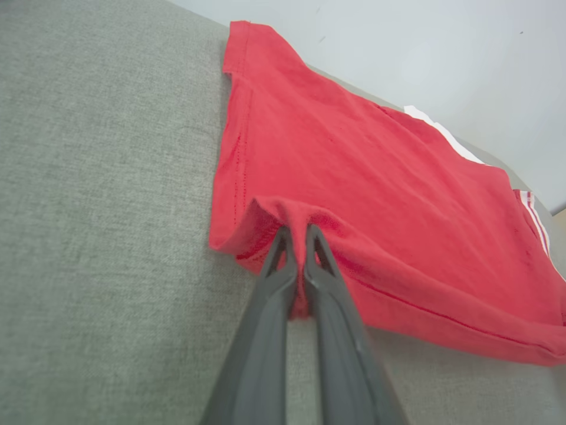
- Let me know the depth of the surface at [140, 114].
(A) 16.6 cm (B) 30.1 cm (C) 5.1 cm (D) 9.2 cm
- A
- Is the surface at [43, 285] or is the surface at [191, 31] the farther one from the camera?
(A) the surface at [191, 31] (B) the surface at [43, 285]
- A
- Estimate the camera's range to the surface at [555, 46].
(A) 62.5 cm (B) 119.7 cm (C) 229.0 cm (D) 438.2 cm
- A
